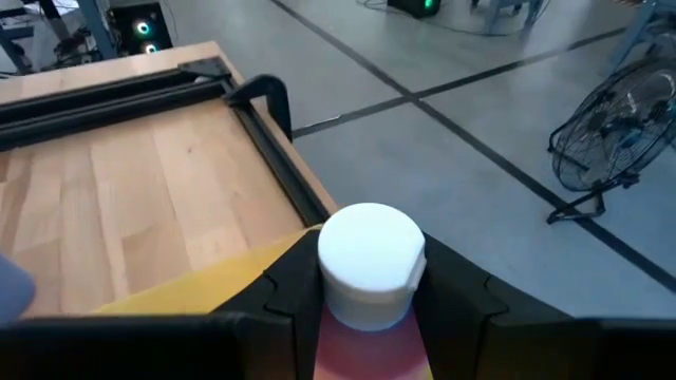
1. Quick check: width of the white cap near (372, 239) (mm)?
My estimate is 25mm.
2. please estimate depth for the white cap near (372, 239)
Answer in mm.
87mm, roughly.
